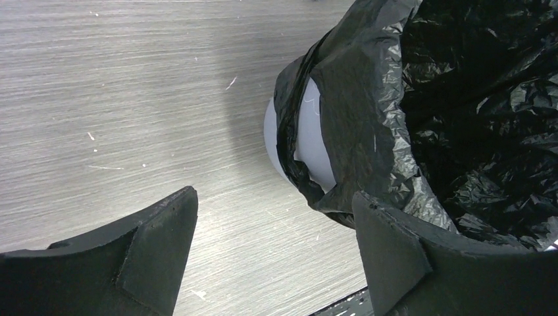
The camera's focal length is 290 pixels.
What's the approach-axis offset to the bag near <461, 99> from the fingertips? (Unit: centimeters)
Around 17.5 centimeters to go.
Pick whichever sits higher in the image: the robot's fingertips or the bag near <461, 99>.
The bag near <461, 99> is higher in the image.
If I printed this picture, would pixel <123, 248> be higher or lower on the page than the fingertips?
In the picture, pixel <123, 248> appears lower than the fingertips.
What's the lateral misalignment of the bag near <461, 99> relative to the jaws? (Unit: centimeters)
It comes to 20.9 centimeters to the right.
